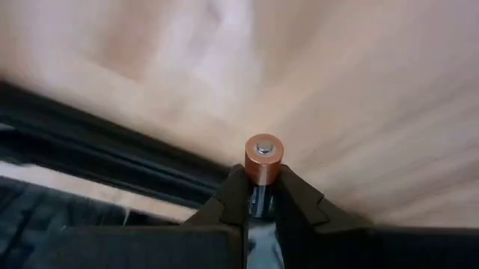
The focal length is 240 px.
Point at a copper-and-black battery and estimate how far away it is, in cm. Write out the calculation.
Pixel: (265, 149)
Endpoints: (247, 175), (277, 177)
Span in pixels = √((277 − 247)² + (177 − 175)²) = 30 px
Actual span ≈ 1.1 cm
Depth = focal length × actual span / span in pixels = 240 × 1.1 / 30 = 8.8 cm
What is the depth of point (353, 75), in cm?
13.1
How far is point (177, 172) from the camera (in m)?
0.20
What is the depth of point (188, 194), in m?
0.24
